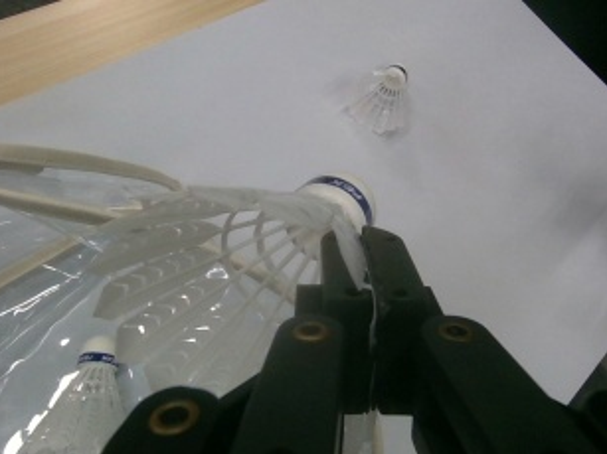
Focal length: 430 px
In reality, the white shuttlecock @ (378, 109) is 0.06 m wide.
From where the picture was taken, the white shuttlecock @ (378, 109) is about 0.44 m away.
